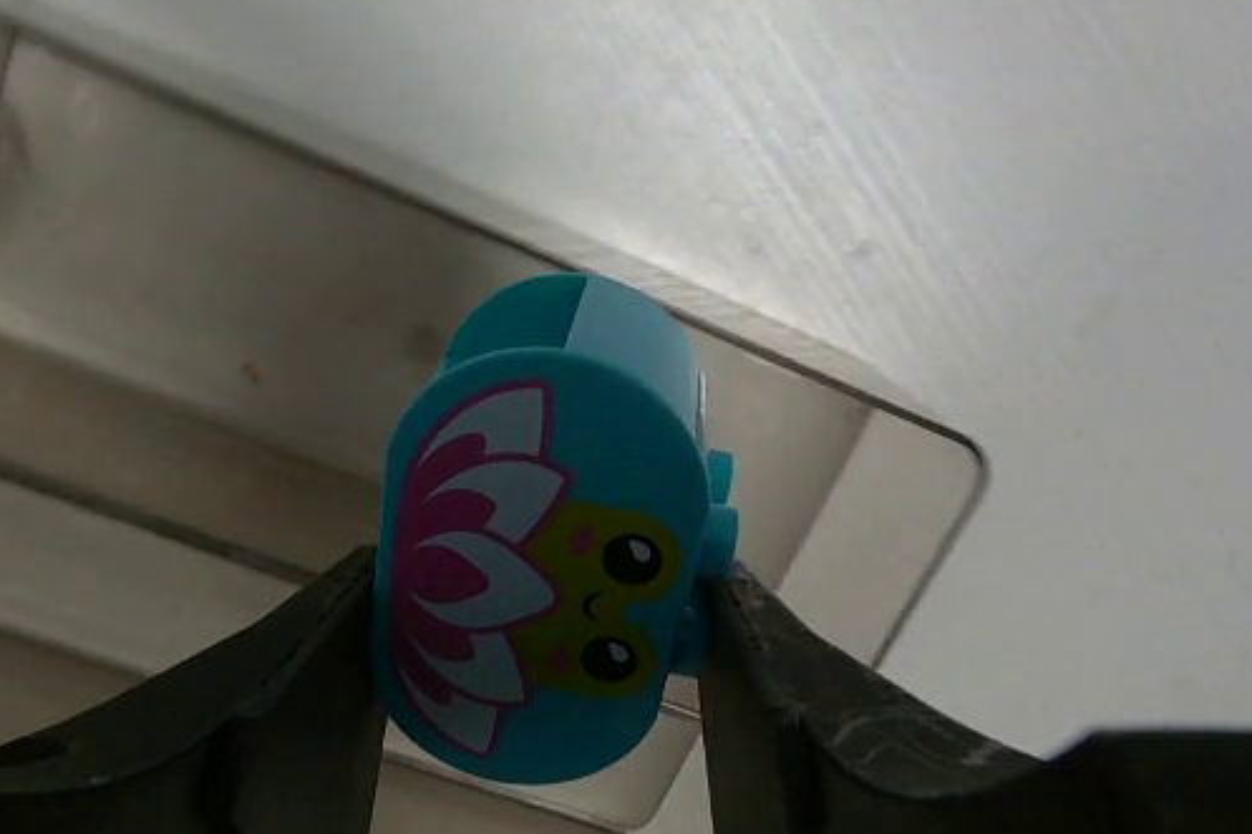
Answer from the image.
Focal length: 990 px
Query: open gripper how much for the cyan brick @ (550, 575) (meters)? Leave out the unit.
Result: 0.044
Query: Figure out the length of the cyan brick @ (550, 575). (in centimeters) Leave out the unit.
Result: 7.2
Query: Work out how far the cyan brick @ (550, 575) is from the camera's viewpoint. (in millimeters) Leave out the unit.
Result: 121
